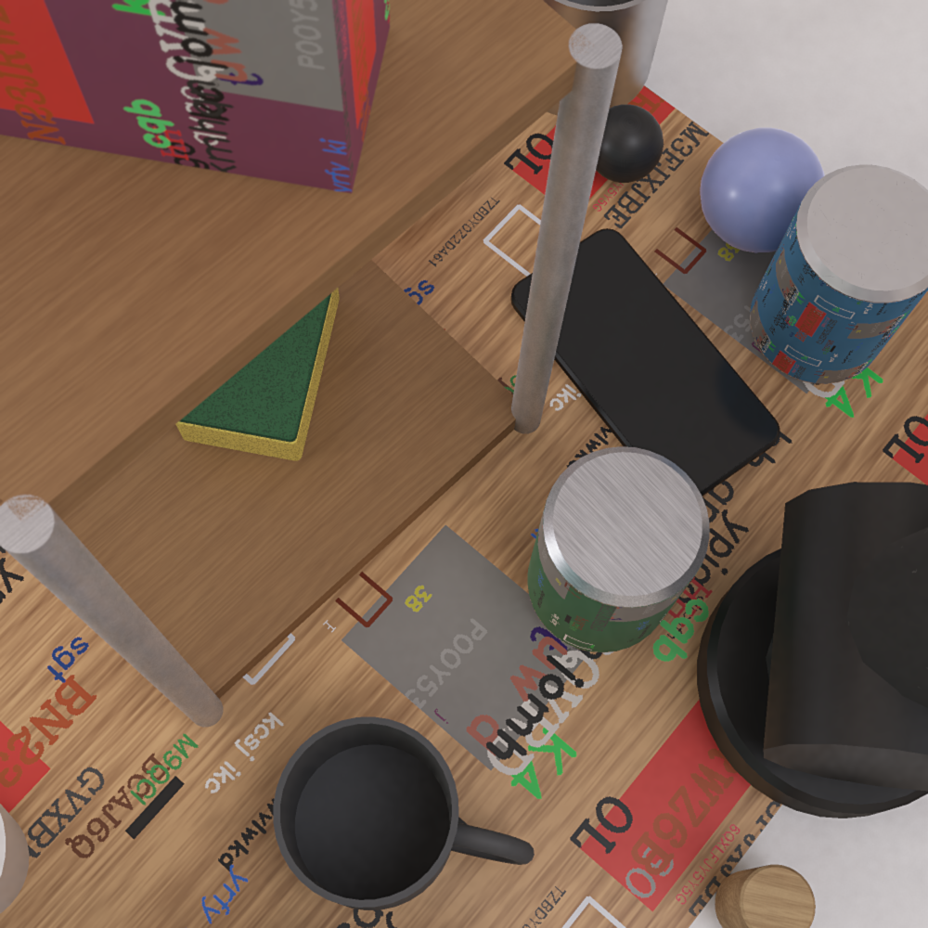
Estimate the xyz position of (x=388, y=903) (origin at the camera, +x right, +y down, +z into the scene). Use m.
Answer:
(-0.032, 0.187, 0.588)

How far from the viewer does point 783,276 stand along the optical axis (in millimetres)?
689

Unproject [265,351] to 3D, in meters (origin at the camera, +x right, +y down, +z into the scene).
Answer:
(-0.099, -0.057, 0.695)

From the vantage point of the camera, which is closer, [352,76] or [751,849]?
[352,76]

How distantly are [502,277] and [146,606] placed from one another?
262 millimetres

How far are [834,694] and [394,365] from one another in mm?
295

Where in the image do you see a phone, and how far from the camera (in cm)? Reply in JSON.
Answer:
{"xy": [653, 367], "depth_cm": 74.4}

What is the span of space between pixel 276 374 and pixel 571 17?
0.24 meters

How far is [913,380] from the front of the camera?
29.69 inches

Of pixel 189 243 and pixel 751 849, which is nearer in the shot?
pixel 189 243

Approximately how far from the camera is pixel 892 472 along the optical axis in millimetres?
736

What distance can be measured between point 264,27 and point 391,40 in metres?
0.10

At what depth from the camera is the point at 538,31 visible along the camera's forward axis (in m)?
0.43

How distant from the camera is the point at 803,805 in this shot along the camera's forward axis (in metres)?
0.65

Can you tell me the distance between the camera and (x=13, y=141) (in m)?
0.41

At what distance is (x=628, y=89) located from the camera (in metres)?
0.79

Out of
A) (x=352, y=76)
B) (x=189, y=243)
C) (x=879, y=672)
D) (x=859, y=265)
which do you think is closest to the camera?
(x=352, y=76)

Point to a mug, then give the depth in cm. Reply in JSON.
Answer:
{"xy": [375, 816], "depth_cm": 66.9}

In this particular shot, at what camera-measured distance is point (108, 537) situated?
0.70 m
